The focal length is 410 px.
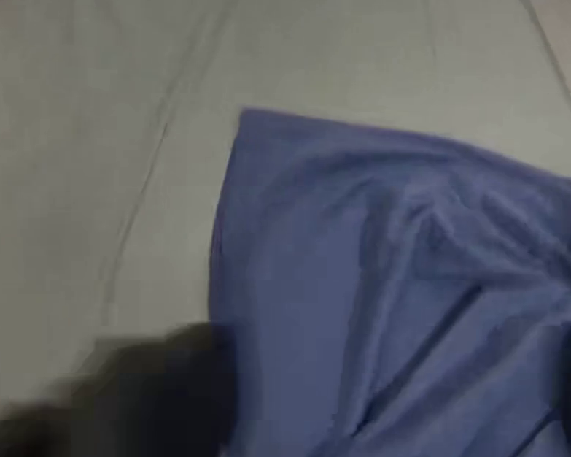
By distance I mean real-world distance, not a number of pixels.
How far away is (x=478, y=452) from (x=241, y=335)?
0.598 feet

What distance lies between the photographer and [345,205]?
0.349m

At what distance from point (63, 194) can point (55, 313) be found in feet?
0.339

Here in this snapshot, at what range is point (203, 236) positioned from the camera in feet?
1.072

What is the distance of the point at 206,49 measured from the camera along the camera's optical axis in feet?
1.457

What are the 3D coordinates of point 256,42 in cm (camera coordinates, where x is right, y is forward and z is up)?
(-4.2, 45.9, 21.5)

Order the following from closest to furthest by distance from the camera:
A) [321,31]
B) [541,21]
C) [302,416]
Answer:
[302,416] < [321,31] < [541,21]

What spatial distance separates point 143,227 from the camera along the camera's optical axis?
1.069 ft

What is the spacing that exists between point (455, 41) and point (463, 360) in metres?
0.441

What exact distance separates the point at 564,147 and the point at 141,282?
1.539 feet

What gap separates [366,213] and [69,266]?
0.801 ft

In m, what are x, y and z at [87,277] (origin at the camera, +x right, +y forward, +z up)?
(-0.151, 0.300, -0.041)

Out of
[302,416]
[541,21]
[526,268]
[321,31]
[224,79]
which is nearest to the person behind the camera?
[302,416]

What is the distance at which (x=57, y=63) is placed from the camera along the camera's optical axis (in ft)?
1.371

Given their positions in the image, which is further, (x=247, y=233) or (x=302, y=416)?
(x=247, y=233)

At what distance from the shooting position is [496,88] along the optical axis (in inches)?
17.95

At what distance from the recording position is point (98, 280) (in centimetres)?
30.0

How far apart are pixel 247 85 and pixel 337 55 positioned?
0.121m

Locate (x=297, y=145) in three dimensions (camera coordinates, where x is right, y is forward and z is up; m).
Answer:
(0.010, 0.377, 0.075)

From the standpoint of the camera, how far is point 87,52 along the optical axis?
0.430m

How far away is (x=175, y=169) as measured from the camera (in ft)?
1.169

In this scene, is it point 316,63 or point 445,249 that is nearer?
point 445,249

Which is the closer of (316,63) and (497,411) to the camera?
(497,411)
